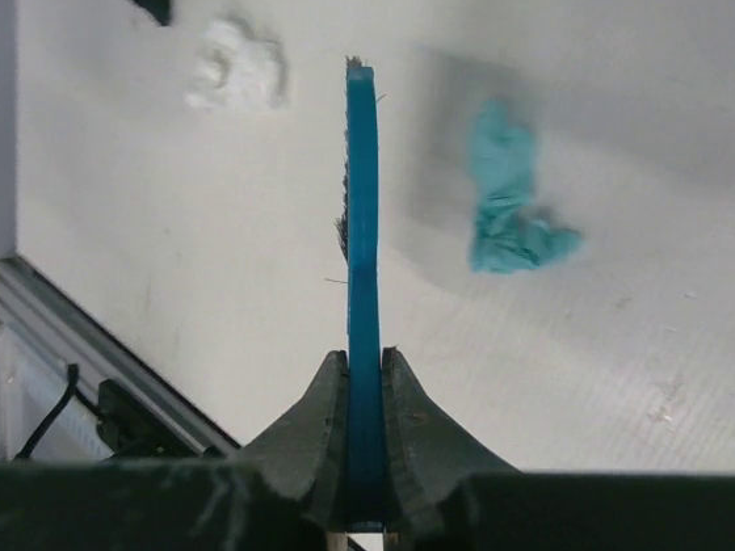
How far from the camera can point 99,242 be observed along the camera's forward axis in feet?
1.539

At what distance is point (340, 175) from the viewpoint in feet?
1.027

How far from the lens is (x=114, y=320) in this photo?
0.480 meters

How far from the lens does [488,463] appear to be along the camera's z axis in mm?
78

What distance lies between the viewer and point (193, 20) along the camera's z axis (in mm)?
352

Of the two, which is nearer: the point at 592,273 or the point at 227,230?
the point at 592,273

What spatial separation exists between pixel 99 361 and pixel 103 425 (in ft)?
0.201

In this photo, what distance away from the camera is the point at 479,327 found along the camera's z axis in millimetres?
283

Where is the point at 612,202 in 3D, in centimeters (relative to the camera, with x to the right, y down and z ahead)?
(10.2, -3.1, 23.5)

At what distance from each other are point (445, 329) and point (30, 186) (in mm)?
433

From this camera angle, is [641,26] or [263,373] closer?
[641,26]

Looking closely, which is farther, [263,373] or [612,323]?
[263,373]

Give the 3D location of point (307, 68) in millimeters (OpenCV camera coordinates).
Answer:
(-34, -114, 310)

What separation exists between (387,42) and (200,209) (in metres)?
0.178

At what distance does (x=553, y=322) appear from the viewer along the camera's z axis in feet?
0.853

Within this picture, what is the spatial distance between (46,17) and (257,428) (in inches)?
14.23

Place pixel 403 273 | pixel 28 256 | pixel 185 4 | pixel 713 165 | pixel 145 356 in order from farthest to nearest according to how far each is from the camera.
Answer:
pixel 28 256, pixel 145 356, pixel 185 4, pixel 403 273, pixel 713 165

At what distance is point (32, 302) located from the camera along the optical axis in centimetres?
56.2

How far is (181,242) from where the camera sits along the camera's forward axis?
0.405 metres

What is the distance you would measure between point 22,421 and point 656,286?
68.5 centimetres

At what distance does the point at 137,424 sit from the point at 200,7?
338 mm

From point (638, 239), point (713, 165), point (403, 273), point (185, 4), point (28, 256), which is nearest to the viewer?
point (713, 165)

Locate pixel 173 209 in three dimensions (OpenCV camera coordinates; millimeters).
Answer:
(-139, -48, 402)
